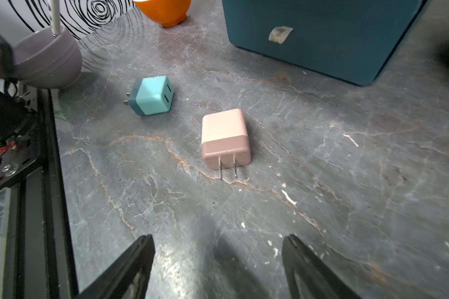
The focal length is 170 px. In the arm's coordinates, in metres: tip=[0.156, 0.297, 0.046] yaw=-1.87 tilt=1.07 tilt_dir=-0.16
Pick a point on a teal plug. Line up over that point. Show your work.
Teal plug: pixel (151, 95)
Where the gripper would land: (231, 250)
Offset right in the image ≈ -0.084 m
Offset up in the image ≈ 0.146 m
Image right, in the arm's axes = (cos(yaw), sin(yaw)) = (cos(-1.87), sin(-1.87)) = (-0.295, -0.956)
Image up, in the arm's axes = (-sin(yaw), cos(yaw)) = (0.956, -0.295)
Move = offset right × image right + offset up × image up = -0.084 × (-0.295, -0.956) + 0.146 × (0.956, -0.295) = (0.164, 0.037) m
Target = tip + move = (0.156, 0.297) + (0.164, 0.037) = (0.320, 0.334) m
Length of the move = √(0.164² + 0.037²) = 0.168 m
Already lined up (within 0.02 m)? 0.168 ≥ 0.02, so no
